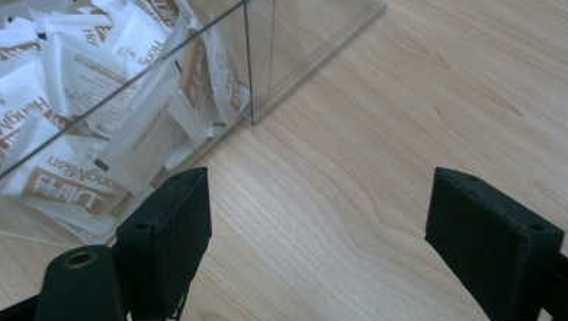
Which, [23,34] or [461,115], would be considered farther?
[461,115]

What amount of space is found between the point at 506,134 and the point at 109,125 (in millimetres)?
284

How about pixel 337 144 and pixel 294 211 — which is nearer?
pixel 294 211

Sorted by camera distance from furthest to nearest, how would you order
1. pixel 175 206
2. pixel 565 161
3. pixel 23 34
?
1. pixel 565 161
2. pixel 23 34
3. pixel 175 206

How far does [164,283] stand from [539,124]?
1.020 feet

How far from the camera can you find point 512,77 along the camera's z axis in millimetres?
278

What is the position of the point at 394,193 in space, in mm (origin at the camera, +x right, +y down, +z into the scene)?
(79, 24, 224)

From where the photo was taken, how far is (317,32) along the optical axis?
289 millimetres

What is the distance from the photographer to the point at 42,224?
0.164 meters

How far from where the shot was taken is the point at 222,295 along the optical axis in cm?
18.9

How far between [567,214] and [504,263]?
22.3 centimetres

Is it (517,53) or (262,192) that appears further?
(517,53)

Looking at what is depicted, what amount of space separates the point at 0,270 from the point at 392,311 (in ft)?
0.781

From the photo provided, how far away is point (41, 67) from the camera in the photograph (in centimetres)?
16.2

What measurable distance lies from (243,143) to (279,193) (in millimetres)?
48

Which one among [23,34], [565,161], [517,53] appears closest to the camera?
[23,34]

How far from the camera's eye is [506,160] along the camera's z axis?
241 mm

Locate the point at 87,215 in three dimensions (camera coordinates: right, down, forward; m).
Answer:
(-0.107, 0.030, 0.173)

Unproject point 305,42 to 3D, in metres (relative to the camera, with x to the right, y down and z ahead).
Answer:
(0.019, -0.105, 0.282)

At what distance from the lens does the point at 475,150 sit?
0.797 feet

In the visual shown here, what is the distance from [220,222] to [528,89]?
286mm

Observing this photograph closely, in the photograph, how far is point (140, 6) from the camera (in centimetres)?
21.1

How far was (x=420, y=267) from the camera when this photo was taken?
0.201m
